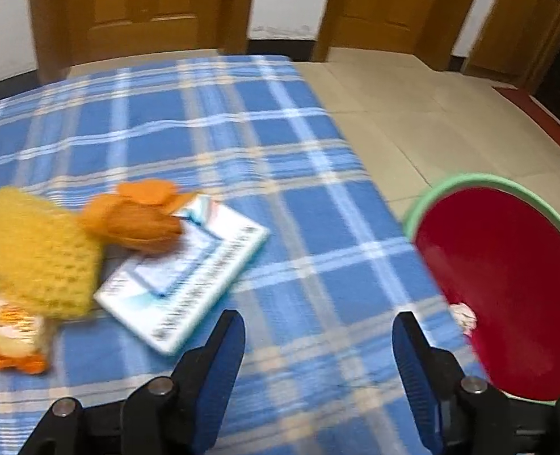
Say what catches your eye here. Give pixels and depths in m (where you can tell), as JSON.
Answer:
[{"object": "white booklet", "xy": [190, 290], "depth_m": 0.163}, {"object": "orange-and-white packet", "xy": [15, 335]}, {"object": "blue checked tablecloth", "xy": [270, 126], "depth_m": 0.283}, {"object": "orange plush", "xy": [134, 217], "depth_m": 0.152}]

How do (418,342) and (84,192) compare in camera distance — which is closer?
(418,342)

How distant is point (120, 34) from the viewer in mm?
1373

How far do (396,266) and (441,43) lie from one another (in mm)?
2199

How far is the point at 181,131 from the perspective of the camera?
26.5 centimetres

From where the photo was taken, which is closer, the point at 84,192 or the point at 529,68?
the point at 84,192

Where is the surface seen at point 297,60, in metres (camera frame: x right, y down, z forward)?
(0.068, -0.843, 1.623)

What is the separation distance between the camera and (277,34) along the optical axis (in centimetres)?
147.5

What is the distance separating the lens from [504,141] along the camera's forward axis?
150.0 cm

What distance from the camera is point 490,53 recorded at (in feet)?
6.257

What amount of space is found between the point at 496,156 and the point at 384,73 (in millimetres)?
752

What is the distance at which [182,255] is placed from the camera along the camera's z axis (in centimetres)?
17.5

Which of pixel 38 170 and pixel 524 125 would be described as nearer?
pixel 38 170

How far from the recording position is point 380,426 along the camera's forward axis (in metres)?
0.148

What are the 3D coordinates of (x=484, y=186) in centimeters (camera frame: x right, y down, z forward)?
(20.5, -4.2, 30.6)

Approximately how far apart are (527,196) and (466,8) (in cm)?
197.4

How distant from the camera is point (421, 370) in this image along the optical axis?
0.082 m

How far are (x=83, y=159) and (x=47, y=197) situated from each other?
0.044 m
